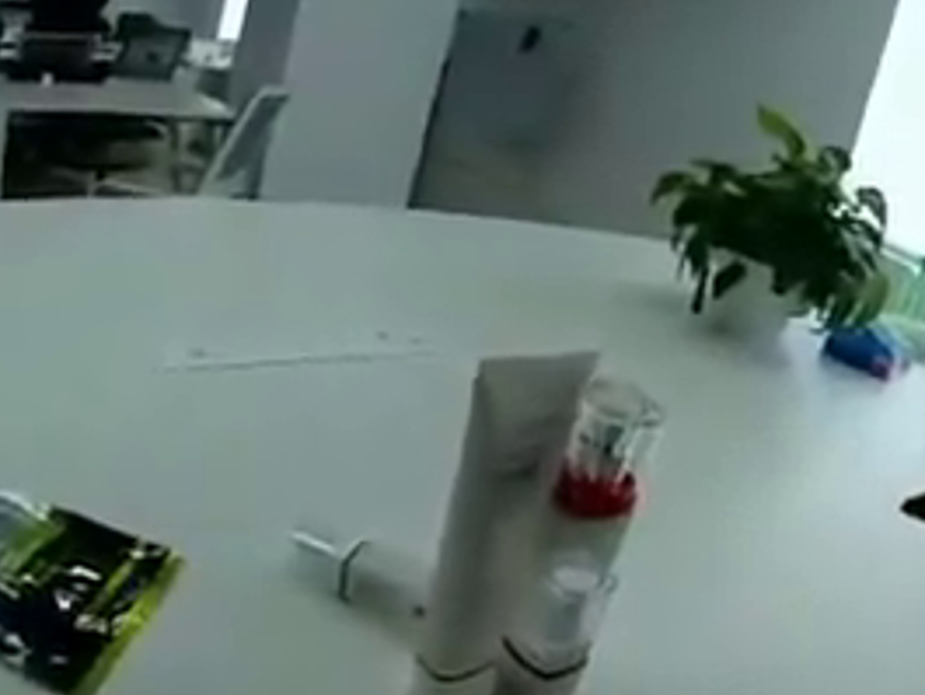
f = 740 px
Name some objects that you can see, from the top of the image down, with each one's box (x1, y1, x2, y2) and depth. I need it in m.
1. office chair: [115, 17, 192, 80], 3.029 m
2. office chair: [195, 87, 290, 199], 1.916 m
3. green potted plant: [653, 105, 890, 339], 1.051 m
4. clear bottle: [538, 377, 663, 573], 0.314 m
5. small white tube: [290, 527, 429, 618], 0.395 m

